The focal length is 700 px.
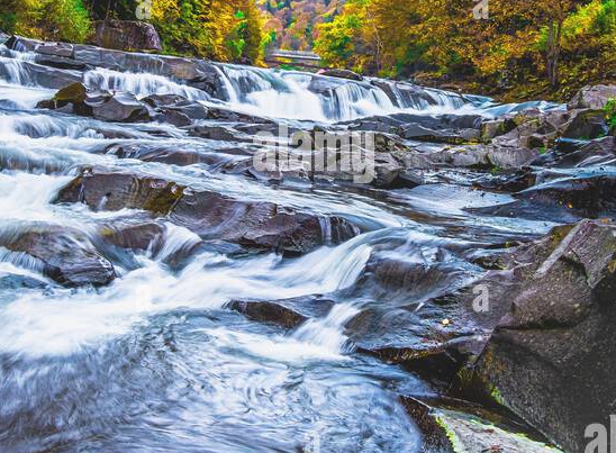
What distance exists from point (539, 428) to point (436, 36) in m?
39.4

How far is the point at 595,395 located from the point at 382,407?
144 centimetres

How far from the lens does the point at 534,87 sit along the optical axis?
31980 mm

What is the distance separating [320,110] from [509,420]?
21800mm

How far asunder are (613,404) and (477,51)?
1287 inches

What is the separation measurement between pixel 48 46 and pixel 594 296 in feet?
66.4

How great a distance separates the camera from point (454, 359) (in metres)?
5.45

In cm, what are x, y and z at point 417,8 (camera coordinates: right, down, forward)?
(677, -1349, 4252)

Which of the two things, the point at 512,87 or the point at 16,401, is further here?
the point at 512,87

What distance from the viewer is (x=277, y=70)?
2976cm

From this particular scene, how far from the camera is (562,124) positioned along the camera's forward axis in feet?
56.6

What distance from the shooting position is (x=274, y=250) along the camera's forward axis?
8.45m

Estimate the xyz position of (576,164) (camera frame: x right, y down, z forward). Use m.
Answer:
(5.57, -1.30, 14.39)

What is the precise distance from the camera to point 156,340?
6.06 meters

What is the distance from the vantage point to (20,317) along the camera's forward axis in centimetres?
604

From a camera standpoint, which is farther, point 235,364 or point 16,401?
point 235,364

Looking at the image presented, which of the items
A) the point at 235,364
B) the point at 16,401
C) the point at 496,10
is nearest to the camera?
the point at 16,401

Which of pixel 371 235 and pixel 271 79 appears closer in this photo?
pixel 371 235

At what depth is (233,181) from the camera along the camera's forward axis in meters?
10.9

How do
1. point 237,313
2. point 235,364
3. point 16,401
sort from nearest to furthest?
point 16,401, point 235,364, point 237,313

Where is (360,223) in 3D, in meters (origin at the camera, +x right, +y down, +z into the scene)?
(0.70, -0.05, 9.33)

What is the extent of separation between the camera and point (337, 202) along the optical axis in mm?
10646

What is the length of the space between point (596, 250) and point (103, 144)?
980 centimetres
